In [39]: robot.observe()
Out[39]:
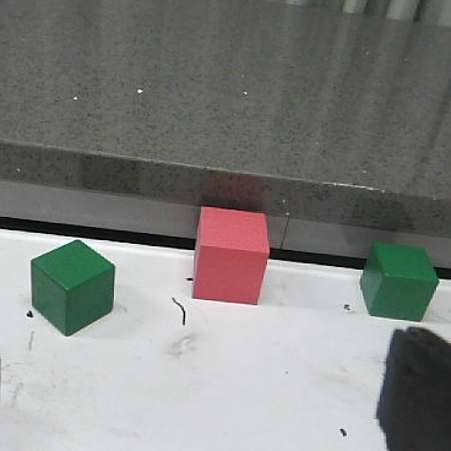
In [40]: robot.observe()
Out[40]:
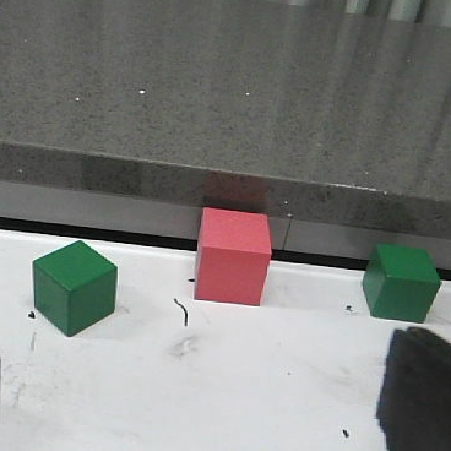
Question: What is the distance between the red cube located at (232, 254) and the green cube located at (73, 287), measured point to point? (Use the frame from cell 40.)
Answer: 133 mm

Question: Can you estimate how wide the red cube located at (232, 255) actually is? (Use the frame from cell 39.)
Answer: 61 mm

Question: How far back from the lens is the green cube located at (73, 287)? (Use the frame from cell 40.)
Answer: 455 mm

